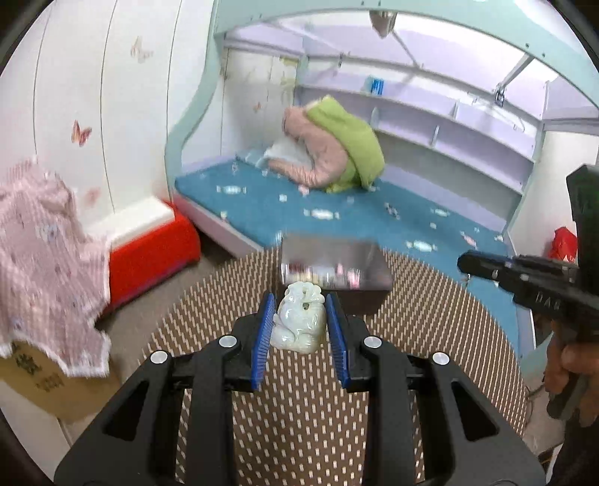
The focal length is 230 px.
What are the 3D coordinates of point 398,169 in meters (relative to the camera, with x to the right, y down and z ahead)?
(0.732, -0.530, 1.532)

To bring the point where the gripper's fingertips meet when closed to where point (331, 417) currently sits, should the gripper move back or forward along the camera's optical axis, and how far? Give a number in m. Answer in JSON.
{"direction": "forward", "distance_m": 0.055}

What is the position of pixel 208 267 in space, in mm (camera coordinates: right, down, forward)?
(-540, 158, 1283)

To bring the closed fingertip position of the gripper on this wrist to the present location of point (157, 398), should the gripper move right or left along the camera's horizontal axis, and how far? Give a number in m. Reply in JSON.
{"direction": "left", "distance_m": 0.042}

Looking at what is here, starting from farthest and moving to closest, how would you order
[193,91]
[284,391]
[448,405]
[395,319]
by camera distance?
[193,91], [395,319], [284,391], [448,405]

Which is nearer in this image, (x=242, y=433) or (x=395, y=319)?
(x=242, y=433)

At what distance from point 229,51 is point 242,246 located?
1.250 metres

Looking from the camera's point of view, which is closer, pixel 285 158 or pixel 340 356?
pixel 340 356

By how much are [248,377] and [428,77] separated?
1799 millimetres

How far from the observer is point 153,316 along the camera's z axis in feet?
3.115

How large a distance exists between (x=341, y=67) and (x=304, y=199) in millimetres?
1201

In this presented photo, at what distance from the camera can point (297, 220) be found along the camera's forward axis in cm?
102.7

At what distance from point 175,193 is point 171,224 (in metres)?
0.286

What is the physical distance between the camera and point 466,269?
0.158 m

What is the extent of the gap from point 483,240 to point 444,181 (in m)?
0.502

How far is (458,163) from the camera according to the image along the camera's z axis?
1227 mm

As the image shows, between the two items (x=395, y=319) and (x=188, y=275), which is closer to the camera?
(x=395, y=319)

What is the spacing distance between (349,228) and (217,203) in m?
0.638

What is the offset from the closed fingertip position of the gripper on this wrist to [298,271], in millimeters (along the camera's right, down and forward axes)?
(-1, 13, 223)

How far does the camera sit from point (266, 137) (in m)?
1.715

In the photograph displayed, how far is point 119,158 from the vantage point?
0.882 m

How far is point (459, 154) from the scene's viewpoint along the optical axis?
117.4 cm

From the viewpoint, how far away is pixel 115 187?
93.3cm

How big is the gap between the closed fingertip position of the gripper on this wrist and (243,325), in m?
0.045

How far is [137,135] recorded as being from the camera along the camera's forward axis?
0.911m

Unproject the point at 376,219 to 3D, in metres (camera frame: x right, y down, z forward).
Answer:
(0.391, -0.110, 1.126)

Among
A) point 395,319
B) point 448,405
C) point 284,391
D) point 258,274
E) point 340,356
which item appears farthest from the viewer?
point 258,274
